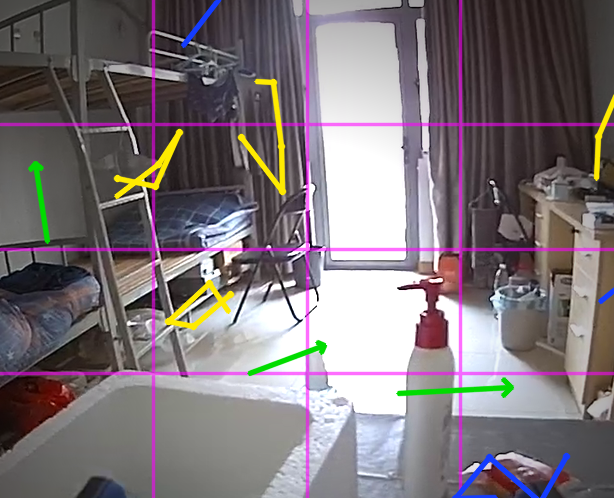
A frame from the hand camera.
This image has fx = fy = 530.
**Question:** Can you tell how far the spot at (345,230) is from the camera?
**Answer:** 4.11 m.

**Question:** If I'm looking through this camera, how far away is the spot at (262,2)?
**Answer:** 3.72 m.

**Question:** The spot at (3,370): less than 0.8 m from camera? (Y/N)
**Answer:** N.

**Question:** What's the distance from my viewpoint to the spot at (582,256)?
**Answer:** 1.85 m.

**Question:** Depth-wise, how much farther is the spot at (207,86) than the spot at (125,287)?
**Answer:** 0.70 m.

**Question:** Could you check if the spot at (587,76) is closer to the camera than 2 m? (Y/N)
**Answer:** N.

